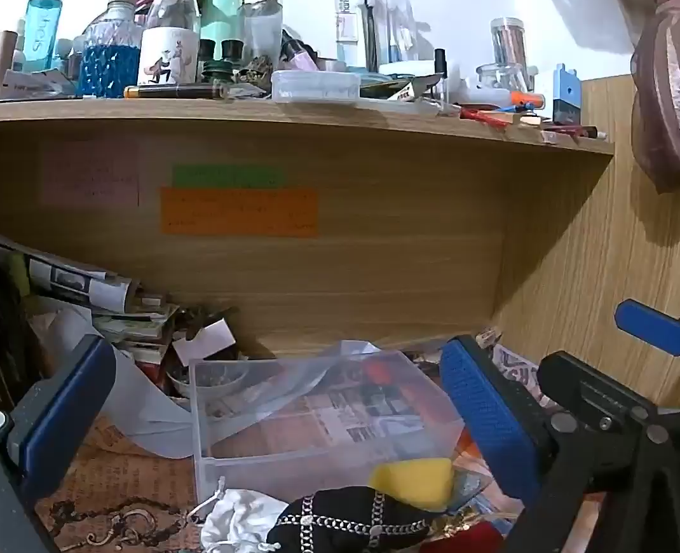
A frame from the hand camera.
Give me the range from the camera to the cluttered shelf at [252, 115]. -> 258 millimetres.
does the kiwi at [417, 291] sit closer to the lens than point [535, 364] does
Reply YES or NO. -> Kiwi not found.
